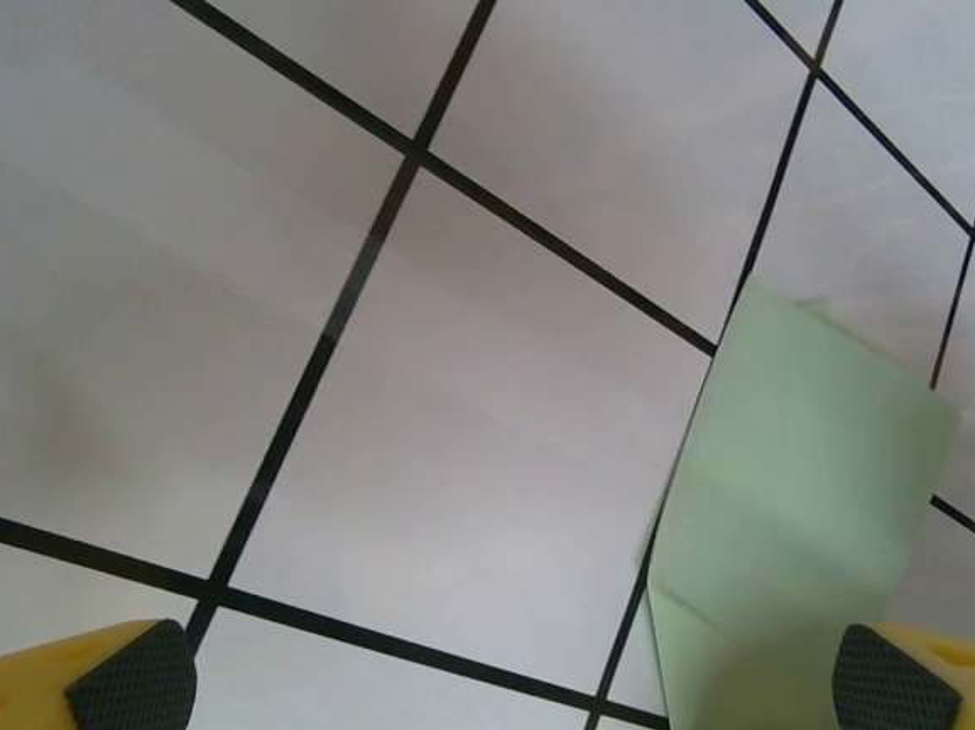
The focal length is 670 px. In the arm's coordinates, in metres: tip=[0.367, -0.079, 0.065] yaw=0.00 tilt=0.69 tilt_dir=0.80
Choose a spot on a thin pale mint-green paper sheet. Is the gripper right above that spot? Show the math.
Thin pale mint-green paper sheet: pixel (817, 446)
Spot straight below the gripper: (379, 572)
Gap right in the picture ≈ 0.141 m
Gap up in the picture ≈ 0.023 m
Picture right, in the arm's axes = (cos(yaw), sin(yaw)) = (cos(0.00), sin(0.00)) = (1.000, 0.000)
Picture up, in the arm's axes = (-sin(yaw), cos(yaw)) = (0.000, 1.000)
Move = gap right × picture right + gap up × picture up = 0.141 × (1.000, 0.000) + 0.023 × (0.000, 1.000) = (0.141, 0.023) m
Goal = tip + move = (0.367, -0.079) + (0.141, 0.023) = (0.508, -0.056) m
Length of the move = √(0.141² + 0.023²) = 0.143 m
Lined up (within 0.02 m)? 0.143 ≥ 0.02, so no
